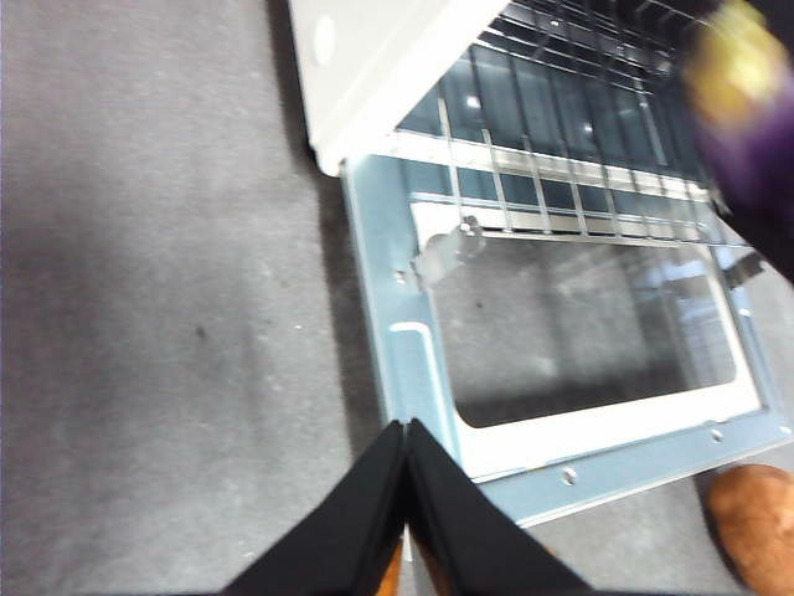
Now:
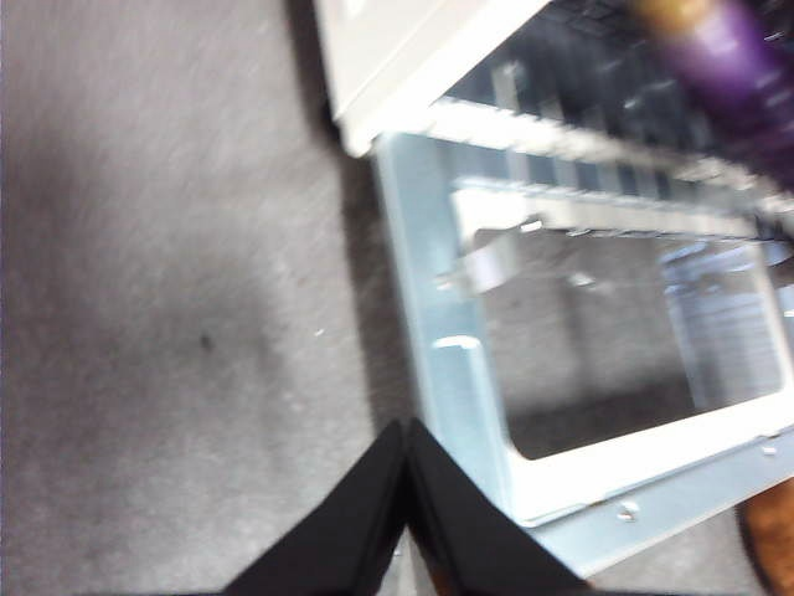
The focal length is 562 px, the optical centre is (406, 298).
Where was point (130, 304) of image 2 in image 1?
[139, 300]
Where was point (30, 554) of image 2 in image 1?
[55, 495]
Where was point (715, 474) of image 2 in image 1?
[658, 452]
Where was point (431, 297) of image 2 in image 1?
[387, 290]
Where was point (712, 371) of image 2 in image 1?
[669, 366]
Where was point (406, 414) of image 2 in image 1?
[374, 395]
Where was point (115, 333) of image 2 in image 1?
[127, 323]
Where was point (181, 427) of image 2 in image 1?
[180, 400]
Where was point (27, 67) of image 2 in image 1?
[58, 113]
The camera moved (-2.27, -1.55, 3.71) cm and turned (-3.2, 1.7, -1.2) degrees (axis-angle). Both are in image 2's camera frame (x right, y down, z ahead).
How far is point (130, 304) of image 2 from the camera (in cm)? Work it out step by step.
Match in image 1: (139, 300)
Lens distortion: small
With the camera's turn undone = (139, 300) rotated by (3.2, -1.7, 1.2) degrees = (118, 263)
Parallax in y = 263 − 304 = -41 px
Pixels from centre = 263 − 298 = -35 px
Depth = (focal length × move down − pixels from centre × move ahead) ÷ parallax = (562 × (-1.55) − (-35) × 3.71) ÷ (-41) = (-871.1 − (-129.85)) ÷ (-41) = -741.25 ÷ (-41) = 18.1 cm
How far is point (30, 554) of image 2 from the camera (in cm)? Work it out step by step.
Match in image 1: (55, 495)
Lens distortion: small
With the camera's turn undone = (55, 495) rotated by (3.2, -1.7, 1.2) degrees = (34, 456)
Parallax in y = 456 − 554 = -98 px
Pixels from centre = 456 − 298 = 158 px
Depth = (focal length × move down − pixels from centre × move ahead) ÷ parallax = (562 × (-1.55) − 158 × 3.71) ÷ (-98) = (-871.1 − 586.18) ÷ (-98) = -1457.28 ÷ (-98) = 14.9 cm
